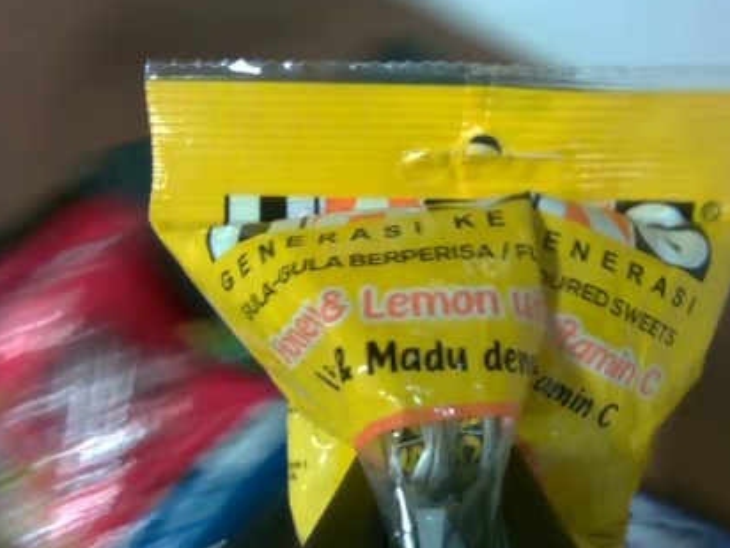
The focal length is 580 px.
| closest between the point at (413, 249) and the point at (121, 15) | The point at (413, 249) |
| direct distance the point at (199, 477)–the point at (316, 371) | 216 millimetres |
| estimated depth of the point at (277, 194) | 99 millimetres |
